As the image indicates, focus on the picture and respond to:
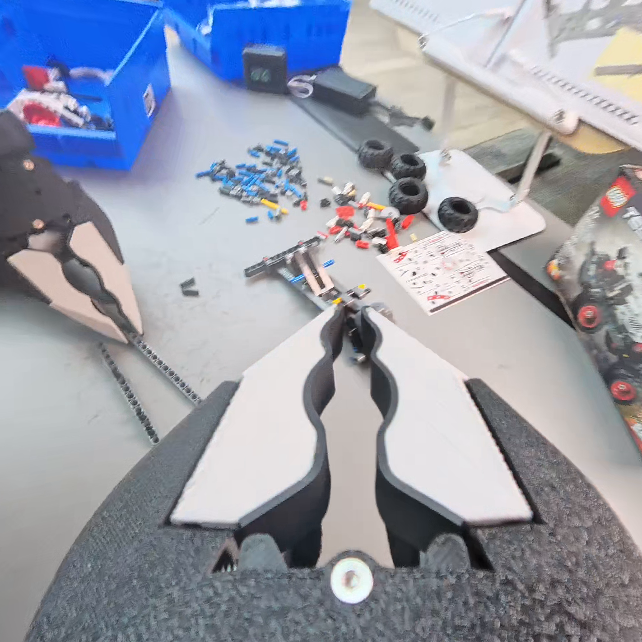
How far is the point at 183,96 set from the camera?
666 millimetres

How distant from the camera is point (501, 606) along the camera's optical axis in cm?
4.4

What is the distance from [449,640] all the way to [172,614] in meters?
0.04

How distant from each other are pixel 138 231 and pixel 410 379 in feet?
1.46

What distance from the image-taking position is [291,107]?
67.8 cm

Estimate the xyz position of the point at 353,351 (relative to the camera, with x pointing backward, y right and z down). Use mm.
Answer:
(-366, 36, 32)

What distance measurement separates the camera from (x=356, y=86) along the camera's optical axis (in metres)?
0.69

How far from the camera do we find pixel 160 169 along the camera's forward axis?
0.53 m

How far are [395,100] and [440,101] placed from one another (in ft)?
1.07

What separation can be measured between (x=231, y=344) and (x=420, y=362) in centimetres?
28.9

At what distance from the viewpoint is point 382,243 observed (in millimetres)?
460

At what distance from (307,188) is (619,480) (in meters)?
0.49

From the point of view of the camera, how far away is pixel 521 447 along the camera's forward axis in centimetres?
7.1

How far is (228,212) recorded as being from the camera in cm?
48.8

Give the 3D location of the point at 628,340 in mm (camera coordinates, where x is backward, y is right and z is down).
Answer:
(-325, 302, 20)

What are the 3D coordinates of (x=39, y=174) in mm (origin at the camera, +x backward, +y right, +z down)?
(-316, -215, -111)

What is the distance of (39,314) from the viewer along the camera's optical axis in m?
0.37
